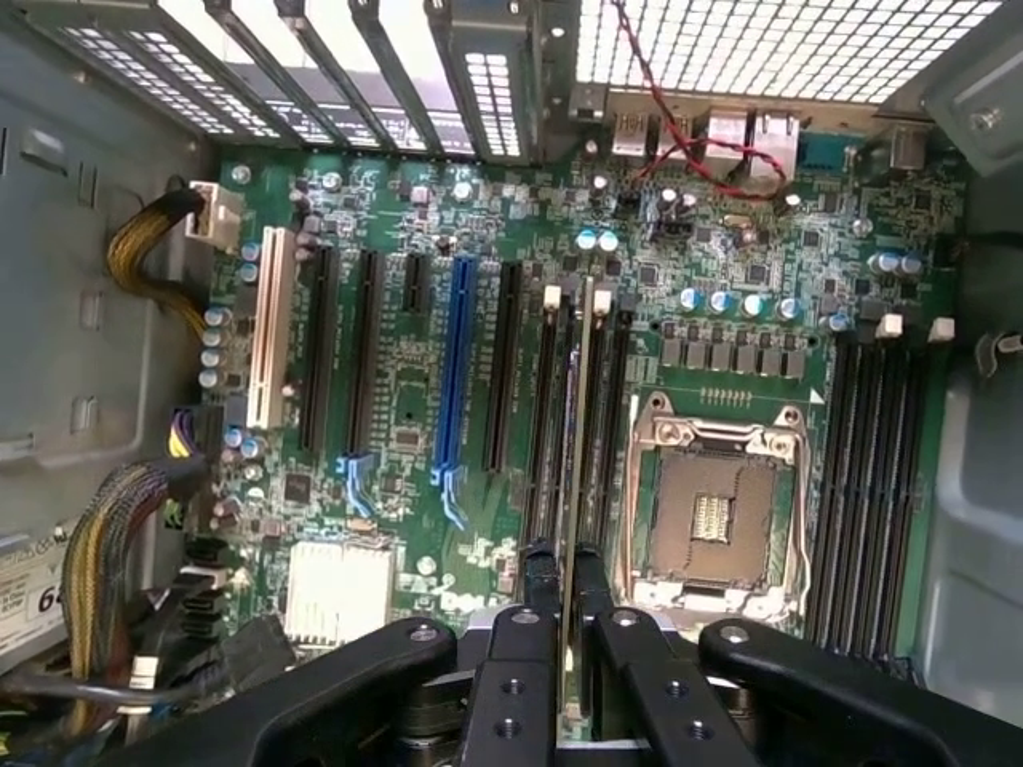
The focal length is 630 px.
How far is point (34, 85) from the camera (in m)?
0.191
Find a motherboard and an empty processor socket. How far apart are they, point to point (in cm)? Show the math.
Motherboard: pixel (417, 240), depth ~ 27.7 cm
Empty processor socket: pixel (710, 513), depth ~ 26.9 cm
Difference in the image plane ~ 17.3 cm
Depth difference = 27.7 - 26.9 = 0.8 cm
Straight-line distance = sqrt(difference in the image plane**2 + depth difference**2) = sqrt(17.3**2 + 0.8**2) = 17.3 cm
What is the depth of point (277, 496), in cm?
28.3
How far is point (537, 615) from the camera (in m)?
0.116
